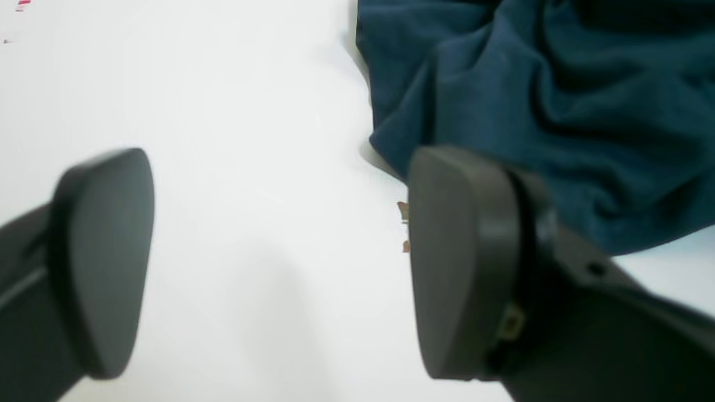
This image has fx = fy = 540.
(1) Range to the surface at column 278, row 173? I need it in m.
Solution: The camera is 0.235 meters from the surface at column 278, row 173.
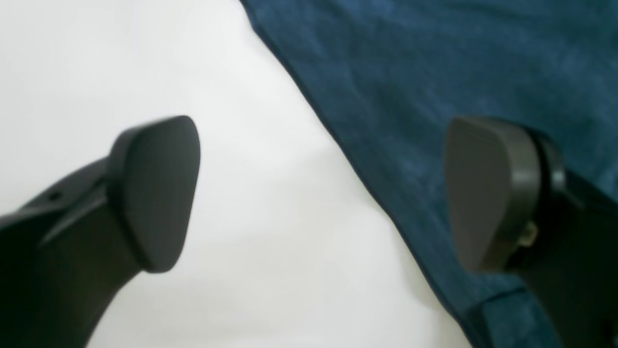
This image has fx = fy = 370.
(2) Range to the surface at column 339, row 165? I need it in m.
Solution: The camera is 0.162 meters from the surface at column 339, row 165.
